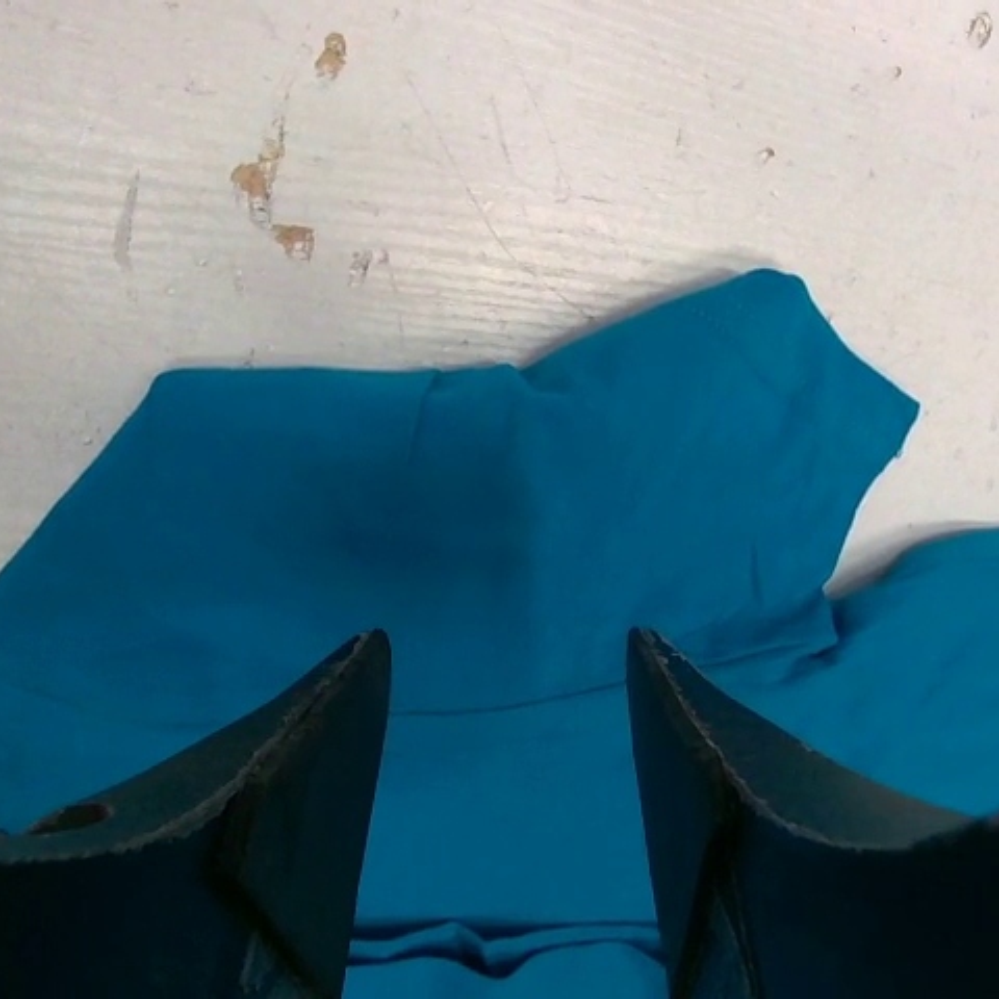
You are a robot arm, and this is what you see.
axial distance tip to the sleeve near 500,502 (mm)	52
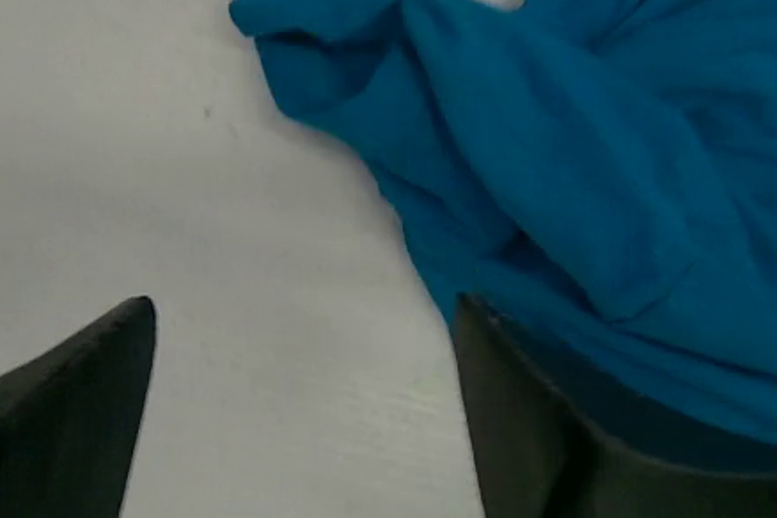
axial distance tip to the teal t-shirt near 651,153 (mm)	79
